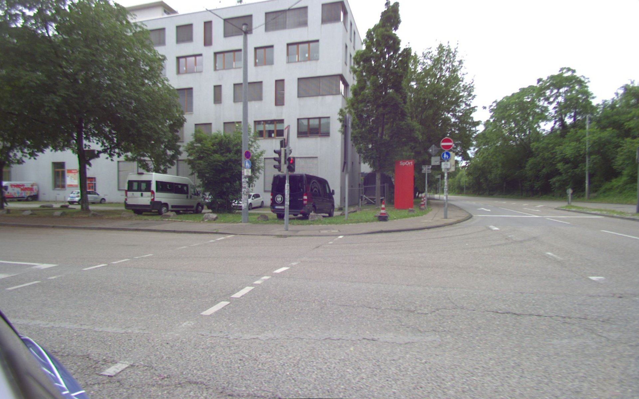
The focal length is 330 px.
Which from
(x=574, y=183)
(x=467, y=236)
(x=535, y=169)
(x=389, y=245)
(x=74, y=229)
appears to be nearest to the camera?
(x=389, y=245)

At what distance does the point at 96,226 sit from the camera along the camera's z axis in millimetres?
15978

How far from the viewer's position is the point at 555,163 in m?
44.3

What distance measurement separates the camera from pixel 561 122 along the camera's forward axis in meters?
47.3

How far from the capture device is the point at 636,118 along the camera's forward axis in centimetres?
3829

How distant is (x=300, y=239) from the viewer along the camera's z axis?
11.8 m

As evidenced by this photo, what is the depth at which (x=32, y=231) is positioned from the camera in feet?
51.4

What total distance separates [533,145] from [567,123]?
16.2ft

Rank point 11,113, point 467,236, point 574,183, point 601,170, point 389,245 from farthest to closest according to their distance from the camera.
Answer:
1. point 574,183
2. point 601,170
3. point 11,113
4. point 467,236
5. point 389,245

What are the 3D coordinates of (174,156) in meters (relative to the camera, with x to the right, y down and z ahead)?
(-14.42, -4.16, 34.20)

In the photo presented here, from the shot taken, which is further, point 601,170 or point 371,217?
point 601,170

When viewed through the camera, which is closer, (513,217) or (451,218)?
(451,218)

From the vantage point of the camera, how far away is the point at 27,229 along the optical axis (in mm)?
16319

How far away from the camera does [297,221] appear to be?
16.7 meters

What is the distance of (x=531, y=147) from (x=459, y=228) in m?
42.3

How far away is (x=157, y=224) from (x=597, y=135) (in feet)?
150

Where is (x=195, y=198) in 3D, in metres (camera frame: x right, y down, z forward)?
(-8.14, -0.01, 22.69)

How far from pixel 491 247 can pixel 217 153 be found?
16017 mm

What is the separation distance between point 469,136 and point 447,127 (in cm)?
208

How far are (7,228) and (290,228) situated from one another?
1461 cm

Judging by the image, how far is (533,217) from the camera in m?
18.1

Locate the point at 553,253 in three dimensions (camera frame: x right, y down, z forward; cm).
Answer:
(569, 127, 789)

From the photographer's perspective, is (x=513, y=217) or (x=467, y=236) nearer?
(x=467, y=236)
